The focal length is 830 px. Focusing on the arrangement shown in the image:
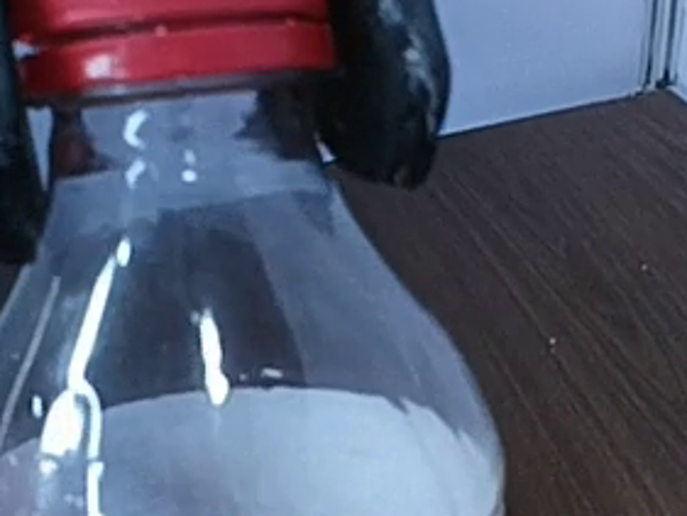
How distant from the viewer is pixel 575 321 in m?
0.57

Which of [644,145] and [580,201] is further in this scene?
[644,145]

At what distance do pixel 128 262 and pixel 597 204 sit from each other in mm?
647

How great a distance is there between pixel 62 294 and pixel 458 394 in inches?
1.47

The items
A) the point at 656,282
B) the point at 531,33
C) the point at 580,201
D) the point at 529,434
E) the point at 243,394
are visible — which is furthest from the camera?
the point at 531,33

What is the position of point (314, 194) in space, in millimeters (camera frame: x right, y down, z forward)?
(-3, -6, 74)

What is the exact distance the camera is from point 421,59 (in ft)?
0.23

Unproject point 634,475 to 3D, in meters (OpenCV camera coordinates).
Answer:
(0.175, 0.127, 0.463)

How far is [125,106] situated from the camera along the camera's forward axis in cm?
6.6

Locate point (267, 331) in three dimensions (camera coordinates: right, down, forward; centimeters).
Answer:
(-0.6, 0.6, 6.8)

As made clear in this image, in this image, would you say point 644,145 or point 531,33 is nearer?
point 644,145

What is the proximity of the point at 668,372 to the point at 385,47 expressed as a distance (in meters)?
0.51

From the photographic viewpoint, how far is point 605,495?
0.46m

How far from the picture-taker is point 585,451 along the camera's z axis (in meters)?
0.48

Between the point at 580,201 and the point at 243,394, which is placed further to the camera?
the point at 580,201

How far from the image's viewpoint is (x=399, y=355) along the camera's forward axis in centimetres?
7.3

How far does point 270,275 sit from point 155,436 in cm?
1.6

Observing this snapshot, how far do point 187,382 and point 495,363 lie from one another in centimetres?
49.5

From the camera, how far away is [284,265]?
0.229ft

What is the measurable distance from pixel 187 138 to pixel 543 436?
18.19 inches

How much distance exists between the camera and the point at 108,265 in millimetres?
68

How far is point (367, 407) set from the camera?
69 mm

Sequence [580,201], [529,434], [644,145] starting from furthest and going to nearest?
[644,145] → [580,201] → [529,434]
